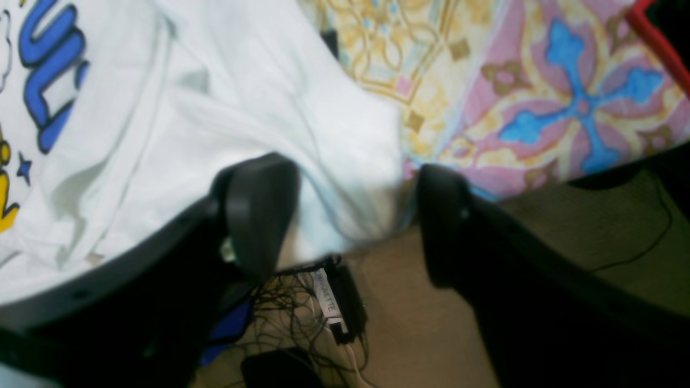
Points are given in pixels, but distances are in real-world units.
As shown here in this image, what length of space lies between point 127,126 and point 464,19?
0.163 metres

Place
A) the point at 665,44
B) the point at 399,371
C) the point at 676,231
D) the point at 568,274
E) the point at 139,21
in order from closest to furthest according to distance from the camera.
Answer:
the point at 568,274 → the point at 665,44 → the point at 139,21 → the point at 676,231 → the point at 399,371

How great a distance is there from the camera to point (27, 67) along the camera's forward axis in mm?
188

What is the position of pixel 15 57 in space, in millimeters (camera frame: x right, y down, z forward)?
(-216, -90, 189)

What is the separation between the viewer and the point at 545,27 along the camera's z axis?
116mm

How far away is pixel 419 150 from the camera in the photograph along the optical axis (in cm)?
13.0

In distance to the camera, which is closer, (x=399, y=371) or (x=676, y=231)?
(x=676, y=231)

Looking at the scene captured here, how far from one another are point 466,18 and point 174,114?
0.136 meters

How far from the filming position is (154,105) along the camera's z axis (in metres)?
0.140

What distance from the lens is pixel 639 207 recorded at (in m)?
0.645

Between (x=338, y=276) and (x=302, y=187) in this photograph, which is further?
(x=338, y=276)

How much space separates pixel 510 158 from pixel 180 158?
0.489ft

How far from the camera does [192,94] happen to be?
0.133m

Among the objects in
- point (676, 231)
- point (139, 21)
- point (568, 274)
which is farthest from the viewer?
point (676, 231)

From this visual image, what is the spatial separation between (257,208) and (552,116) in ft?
0.398

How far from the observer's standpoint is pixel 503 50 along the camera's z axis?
0.121 metres

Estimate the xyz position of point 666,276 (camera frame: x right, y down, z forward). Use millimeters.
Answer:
(719, 182, 648)

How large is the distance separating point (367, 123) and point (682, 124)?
0.121m

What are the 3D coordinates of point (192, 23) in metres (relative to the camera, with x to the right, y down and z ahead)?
(-0.069, -0.077, 0.132)

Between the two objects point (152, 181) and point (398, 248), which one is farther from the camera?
point (398, 248)

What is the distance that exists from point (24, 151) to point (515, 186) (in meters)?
0.306

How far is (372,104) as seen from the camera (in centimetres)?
12.3

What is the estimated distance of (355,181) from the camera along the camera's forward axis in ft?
0.387
